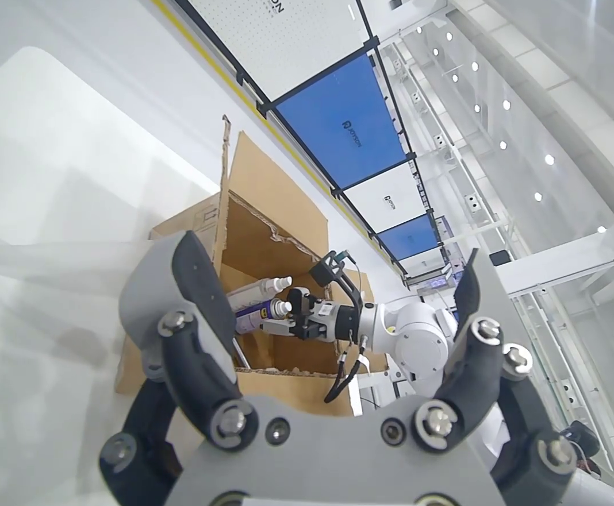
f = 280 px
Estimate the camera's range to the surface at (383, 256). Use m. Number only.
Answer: 4.94
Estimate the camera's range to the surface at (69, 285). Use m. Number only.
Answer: 0.34
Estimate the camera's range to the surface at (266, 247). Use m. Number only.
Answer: 0.52
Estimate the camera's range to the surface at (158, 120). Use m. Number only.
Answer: 1.46
